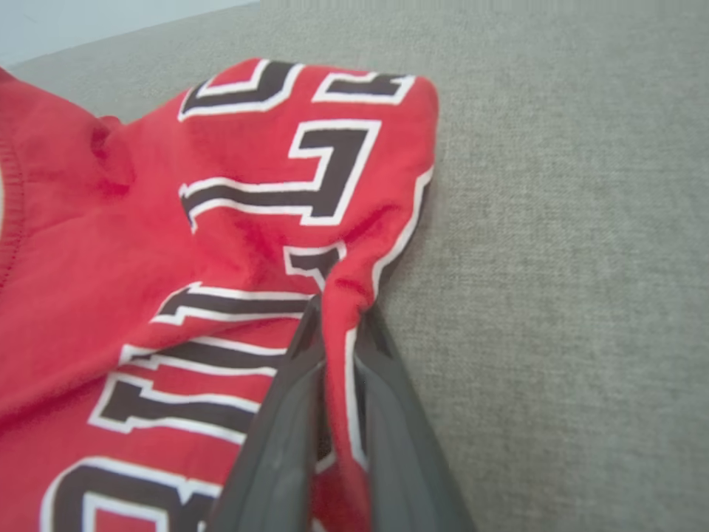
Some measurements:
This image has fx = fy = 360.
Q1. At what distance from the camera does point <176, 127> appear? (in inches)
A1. about 4.4 inches

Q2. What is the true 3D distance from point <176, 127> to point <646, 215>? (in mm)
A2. about 137 millimetres

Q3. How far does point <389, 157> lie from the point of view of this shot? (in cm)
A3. about 10.0 centimetres

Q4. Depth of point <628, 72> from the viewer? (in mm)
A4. about 132 millimetres

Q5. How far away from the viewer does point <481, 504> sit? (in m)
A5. about 0.074 metres

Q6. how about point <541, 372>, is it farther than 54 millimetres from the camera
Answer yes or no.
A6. yes

